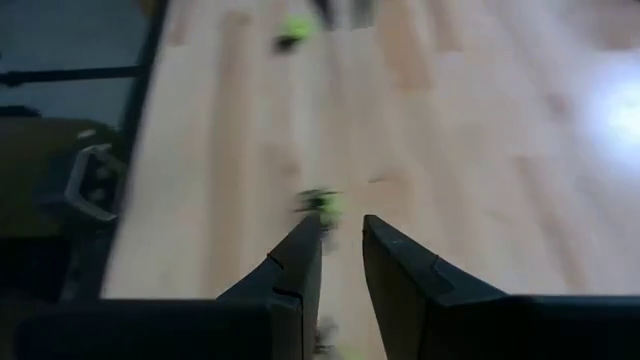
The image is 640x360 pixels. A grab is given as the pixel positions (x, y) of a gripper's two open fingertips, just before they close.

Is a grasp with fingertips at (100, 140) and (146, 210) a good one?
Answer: No

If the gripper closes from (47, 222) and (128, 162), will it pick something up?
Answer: Yes

